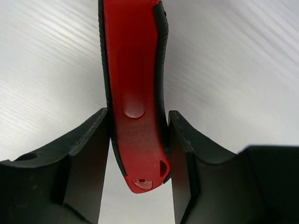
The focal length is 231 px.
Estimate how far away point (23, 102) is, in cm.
17.8
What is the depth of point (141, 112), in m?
0.12
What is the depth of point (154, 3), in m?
0.10
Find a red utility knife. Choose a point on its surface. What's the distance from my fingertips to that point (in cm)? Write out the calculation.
Where the fingertips would meet: pixel (138, 114), depth: about 14.9 cm
Red utility knife: pixel (132, 62), depth: about 11.1 cm
Forward = object depth - fingertip depth = 11.1 - 14.9 = -3.8 cm
Right of the fingertips: about -0.2 cm
Down from the fingertips: about -3.0 cm
Total distance = sqrt(forward^2 + right^2 + down^2) = sqrt((-3.8)^2 + (-0.2)^2 + (-3.0)^2) = 4.8 cm
